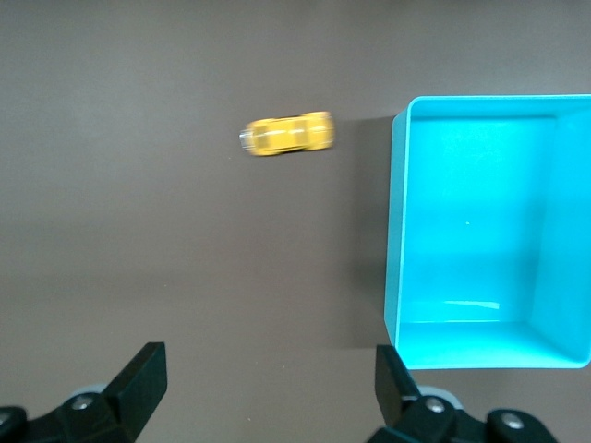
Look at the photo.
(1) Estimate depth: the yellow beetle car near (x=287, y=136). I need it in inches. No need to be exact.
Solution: Approximately 19in
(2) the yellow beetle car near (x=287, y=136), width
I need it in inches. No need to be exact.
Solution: Approximately 2in
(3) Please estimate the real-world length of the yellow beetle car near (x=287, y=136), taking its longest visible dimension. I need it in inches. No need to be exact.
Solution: Approximately 5in
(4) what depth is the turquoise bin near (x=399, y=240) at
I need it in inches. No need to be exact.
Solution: Approximately 17in
